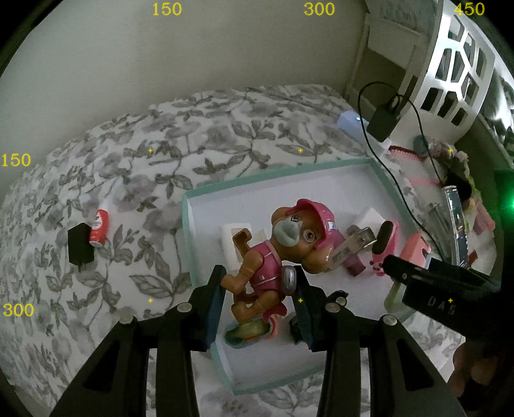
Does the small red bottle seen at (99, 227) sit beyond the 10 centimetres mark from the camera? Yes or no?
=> yes
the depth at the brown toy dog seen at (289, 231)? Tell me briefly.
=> About 10.2 centimetres from the camera.
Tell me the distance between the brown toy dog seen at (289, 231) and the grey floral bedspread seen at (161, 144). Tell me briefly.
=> It comes to 30.6 centimetres.
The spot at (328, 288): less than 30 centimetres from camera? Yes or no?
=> yes
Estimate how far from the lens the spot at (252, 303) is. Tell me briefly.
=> Its depth is about 10.5 centimetres.
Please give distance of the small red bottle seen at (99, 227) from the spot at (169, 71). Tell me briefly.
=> It comes to 39.9 centimetres.
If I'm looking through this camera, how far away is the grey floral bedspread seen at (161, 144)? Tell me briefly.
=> Close to 30.2 centimetres.
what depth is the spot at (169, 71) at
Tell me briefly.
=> Its depth is about 34.8 centimetres.
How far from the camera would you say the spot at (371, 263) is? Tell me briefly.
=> The depth is 19.7 centimetres.
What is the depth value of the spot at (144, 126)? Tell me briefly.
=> About 33.4 centimetres from the camera.
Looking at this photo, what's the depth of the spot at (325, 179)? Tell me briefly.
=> It's roughly 27.3 centimetres from the lens.
